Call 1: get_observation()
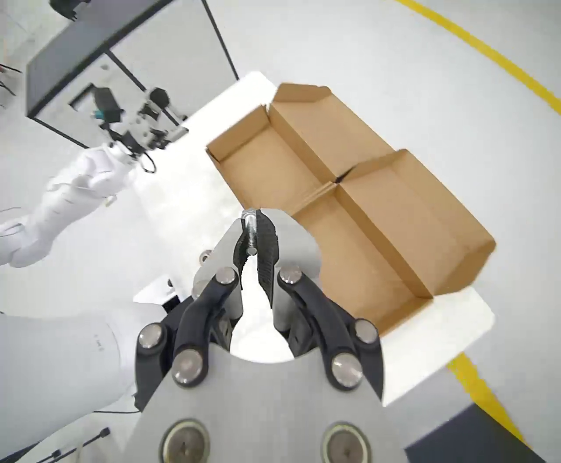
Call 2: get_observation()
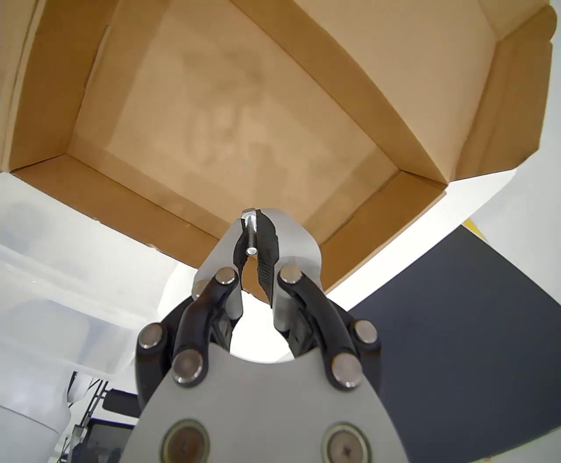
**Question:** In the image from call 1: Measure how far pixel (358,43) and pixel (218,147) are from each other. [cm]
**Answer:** 157.4 centimetres

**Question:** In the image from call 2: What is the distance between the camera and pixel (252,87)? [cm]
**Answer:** 18.8 centimetres

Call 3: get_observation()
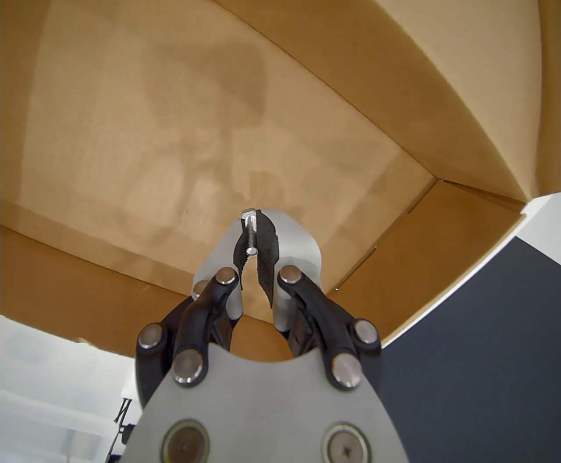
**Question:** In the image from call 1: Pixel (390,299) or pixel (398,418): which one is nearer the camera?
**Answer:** pixel (390,299)

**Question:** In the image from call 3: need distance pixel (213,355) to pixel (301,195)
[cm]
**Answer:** 12.0 centimetres

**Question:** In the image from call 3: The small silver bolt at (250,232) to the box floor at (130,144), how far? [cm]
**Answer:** 9.5 centimetres

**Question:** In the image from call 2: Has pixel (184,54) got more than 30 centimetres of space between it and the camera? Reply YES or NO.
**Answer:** NO

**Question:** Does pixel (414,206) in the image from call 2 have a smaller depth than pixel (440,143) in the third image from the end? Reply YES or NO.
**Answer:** YES

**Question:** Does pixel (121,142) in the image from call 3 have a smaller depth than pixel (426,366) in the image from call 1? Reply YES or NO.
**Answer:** YES

